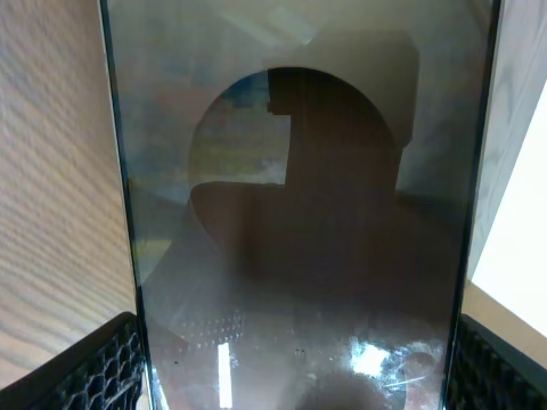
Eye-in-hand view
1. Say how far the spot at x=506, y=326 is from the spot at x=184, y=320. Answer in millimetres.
959 millimeters
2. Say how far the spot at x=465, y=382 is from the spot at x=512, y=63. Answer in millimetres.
360 millimeters
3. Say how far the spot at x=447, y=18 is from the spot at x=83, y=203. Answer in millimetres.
156 millimeters
